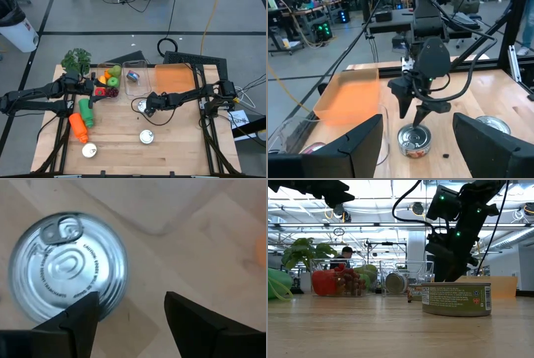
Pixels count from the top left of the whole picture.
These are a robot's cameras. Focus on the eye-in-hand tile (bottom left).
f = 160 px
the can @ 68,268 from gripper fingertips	4.6 cm
